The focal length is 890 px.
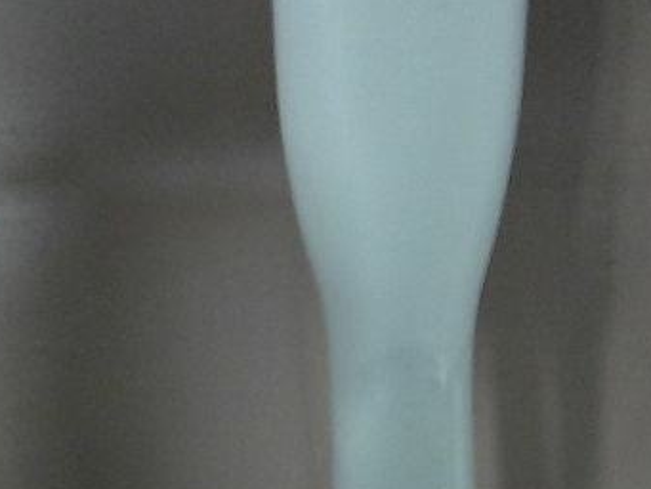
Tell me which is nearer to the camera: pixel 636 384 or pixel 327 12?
pixel 327 12

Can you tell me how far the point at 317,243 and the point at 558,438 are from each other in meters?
0.122

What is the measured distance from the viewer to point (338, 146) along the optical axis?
0.141 m

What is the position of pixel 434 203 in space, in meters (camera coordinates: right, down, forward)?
(0.017, -0.006, 0.139)

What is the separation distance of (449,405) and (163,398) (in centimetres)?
11.5

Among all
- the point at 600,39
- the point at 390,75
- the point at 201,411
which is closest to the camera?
the point at 390,75

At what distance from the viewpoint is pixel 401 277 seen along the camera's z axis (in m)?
0.141

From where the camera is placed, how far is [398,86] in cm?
13.7

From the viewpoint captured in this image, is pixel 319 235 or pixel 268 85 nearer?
pixel 319 235

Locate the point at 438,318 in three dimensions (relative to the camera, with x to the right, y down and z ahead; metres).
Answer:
(0.018, 0.012, 0.141)

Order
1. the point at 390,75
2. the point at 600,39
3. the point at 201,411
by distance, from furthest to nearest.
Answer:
the point at 201,411
the point at 600,39
the point at 390,75

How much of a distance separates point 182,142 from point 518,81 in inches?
3.99

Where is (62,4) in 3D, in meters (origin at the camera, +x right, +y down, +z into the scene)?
(-0.062, -0.056, 0.215)

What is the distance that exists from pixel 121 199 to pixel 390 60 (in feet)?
0.353

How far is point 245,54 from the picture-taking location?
0.216 meters

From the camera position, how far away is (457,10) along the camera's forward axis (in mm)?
136

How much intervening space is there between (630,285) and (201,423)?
11.9 centimetres

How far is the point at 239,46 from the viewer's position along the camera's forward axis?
0.216 meters

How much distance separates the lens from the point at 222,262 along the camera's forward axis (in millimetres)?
227

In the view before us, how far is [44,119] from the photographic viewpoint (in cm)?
22.1

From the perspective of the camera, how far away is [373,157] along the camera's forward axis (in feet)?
0.457

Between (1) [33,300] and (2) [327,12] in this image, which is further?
(1) [33,300]
